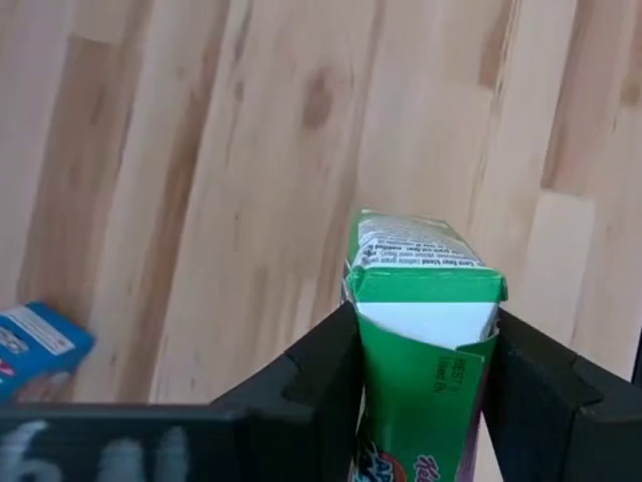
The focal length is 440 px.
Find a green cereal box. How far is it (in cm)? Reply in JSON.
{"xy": [419, 351], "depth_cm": 8.0}
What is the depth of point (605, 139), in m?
0.298
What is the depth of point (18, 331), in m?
0.218
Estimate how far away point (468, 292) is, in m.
0.084
